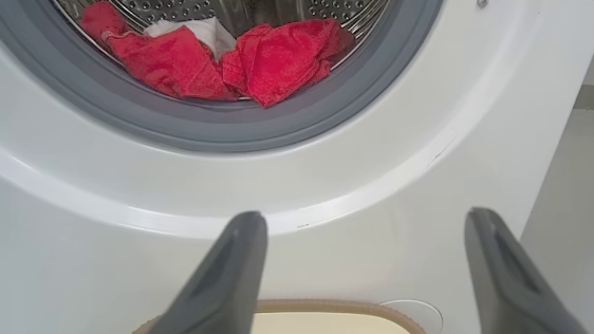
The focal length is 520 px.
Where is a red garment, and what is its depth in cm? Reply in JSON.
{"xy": [276, 63], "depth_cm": 46.2}
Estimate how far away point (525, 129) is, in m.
0.444
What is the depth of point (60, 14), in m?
0.416
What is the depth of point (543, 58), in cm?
40.7
